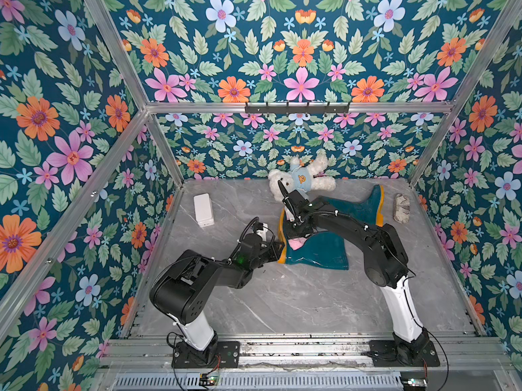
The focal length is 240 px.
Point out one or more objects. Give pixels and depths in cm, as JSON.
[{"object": "white rectangular box", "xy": [203, 203], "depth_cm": 107.5}, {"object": "white ventilated cable duct", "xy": [119, 382], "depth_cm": 71.3}, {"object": "black hook rail", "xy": [308, 109], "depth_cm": 93.5}, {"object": "grey white crumpled rag", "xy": [401, 206], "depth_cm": 107.6}]
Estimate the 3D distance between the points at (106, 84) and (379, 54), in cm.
89.2
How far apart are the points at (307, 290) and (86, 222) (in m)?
0.727
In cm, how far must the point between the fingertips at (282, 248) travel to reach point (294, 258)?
6.4
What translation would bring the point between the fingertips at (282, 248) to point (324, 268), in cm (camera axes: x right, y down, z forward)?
16.0, 7.8, -0.6
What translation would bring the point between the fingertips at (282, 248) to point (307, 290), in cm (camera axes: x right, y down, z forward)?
9.2, 14.2, -5.9
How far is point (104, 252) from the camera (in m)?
0.776
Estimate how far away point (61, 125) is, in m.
0.622
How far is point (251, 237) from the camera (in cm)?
77.5
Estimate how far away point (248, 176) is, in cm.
123.7
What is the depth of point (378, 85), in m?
0.902
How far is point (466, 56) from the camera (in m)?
0.824
